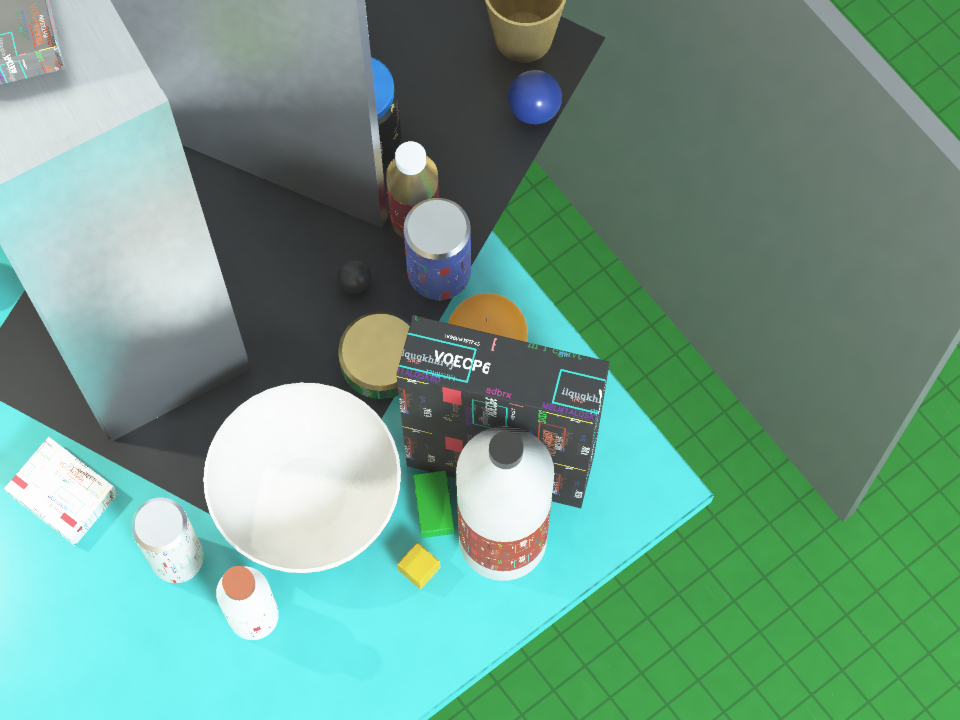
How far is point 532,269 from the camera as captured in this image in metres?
3.20

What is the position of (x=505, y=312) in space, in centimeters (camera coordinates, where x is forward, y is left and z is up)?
(219.7, -2.5, 4.7)

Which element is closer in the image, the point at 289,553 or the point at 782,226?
the point at 289,553

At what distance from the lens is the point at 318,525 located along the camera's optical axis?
2194 mm

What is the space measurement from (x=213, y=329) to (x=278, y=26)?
319 mm

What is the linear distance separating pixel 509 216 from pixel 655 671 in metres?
0.70

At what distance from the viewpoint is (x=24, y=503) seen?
2.18 metres

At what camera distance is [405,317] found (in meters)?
2.27

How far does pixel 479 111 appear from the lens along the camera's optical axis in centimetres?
234.6

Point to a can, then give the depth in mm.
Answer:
(167, 540), 2056 mm

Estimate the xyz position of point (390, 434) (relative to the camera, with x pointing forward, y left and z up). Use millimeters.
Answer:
(2155, 88, -73)

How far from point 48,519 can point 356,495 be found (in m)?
0.30

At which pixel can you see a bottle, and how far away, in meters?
[247, 602], 2.052 meters

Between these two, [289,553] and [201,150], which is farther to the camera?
[201,150]

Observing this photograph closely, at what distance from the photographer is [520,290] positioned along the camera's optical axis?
2281mm

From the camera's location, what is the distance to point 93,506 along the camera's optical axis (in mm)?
2175

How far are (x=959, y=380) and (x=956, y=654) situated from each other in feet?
1.30

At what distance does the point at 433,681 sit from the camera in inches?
84.57
